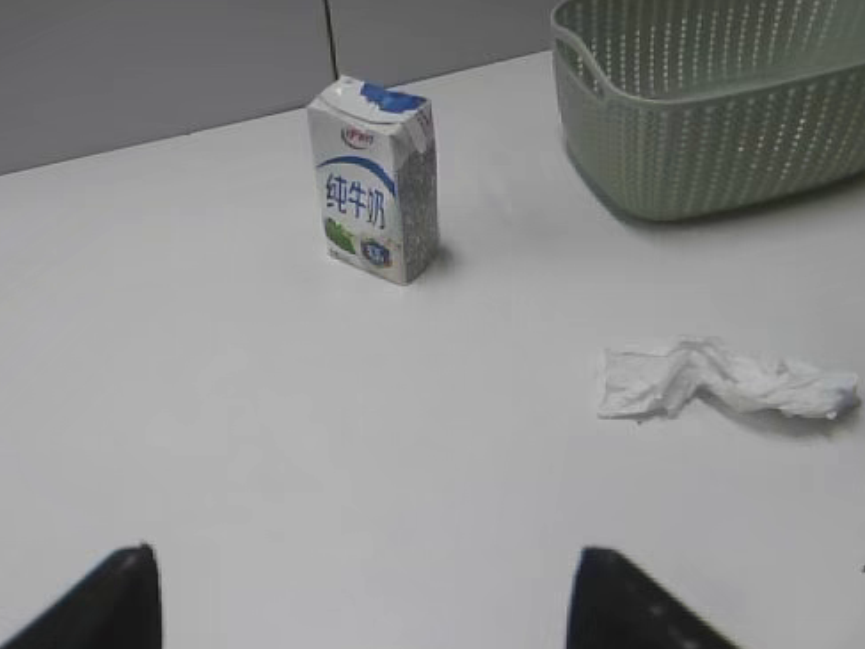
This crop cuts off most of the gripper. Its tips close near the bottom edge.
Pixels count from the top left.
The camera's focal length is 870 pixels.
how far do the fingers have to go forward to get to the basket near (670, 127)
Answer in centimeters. In the pointing direction, the distance still to close between the jaws and the basket near (670, 127) is 40.7 cm.
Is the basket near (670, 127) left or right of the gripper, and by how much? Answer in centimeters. The left/right gap between the gripper fingers and the basket near (670, 127) measures 17.5 cm to the right.
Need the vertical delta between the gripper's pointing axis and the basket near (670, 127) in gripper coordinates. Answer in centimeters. To line the gripper up with the basket near (670, 127) in its own frame, it must move 3.4 cm up.
